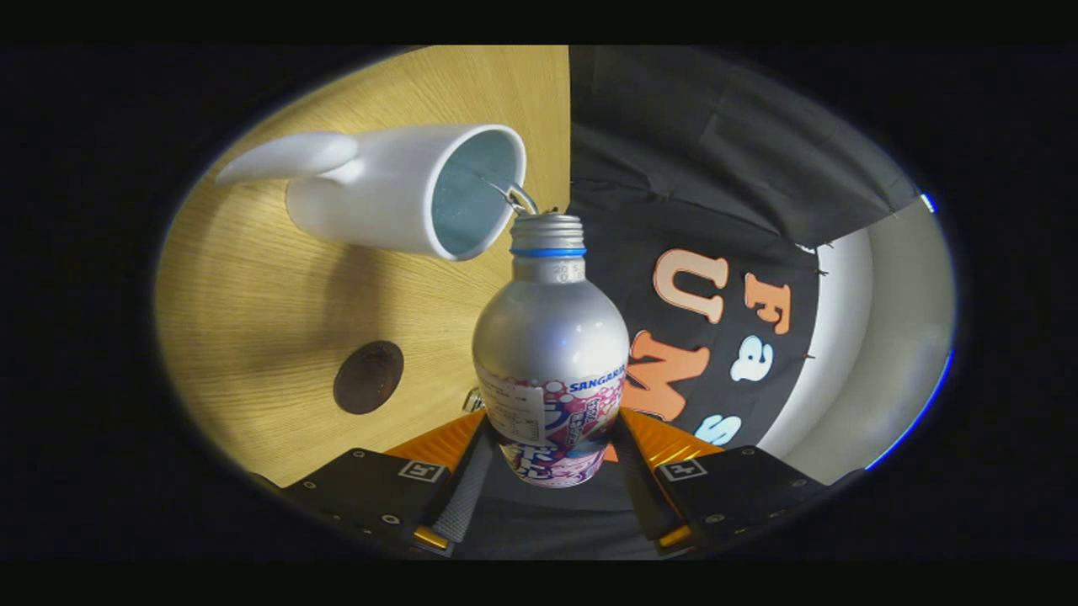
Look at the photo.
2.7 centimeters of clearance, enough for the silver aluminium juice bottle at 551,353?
no
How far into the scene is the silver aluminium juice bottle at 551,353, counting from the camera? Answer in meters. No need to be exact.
about 0.09 meters
